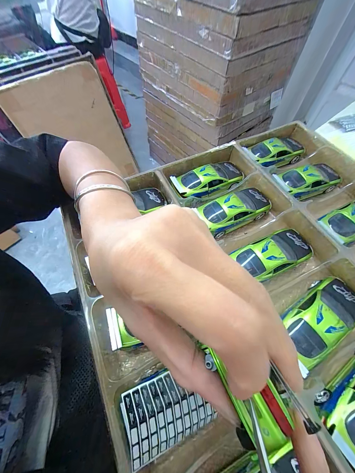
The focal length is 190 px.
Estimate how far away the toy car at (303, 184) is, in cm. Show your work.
Endpoints: (272, 174), (341, 180)
True span ≈ 11.6 cm
Apparent span = sqrt((341 - 272)^2 + (180 - 174)^2) = 69 px
Depth = focal length * true span / apparent span = 190 * 11.6 / 69 = 31.9 cm
